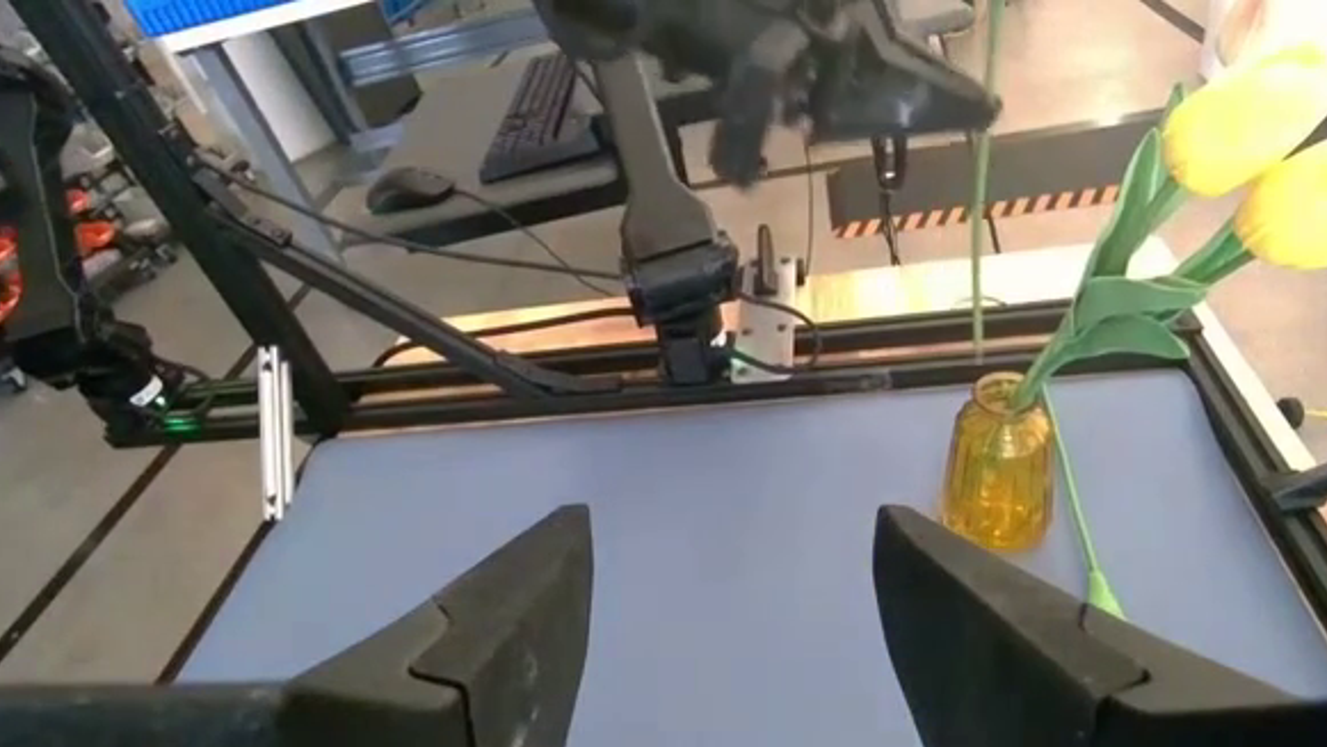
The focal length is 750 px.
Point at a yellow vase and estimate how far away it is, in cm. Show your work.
Position in the image: (1001, 458)
Endpoints: (948, 461), (1051, 461)
Apparent span = 1051 − 948 = 103 px
Real span ≈ 5.7 cm
Depth = focal length × real span / apparent span = 750 × 5.7 / 103 = 41.5 cm
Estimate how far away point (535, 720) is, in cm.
7.9
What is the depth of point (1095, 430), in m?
0.512
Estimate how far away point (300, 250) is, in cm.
58.7
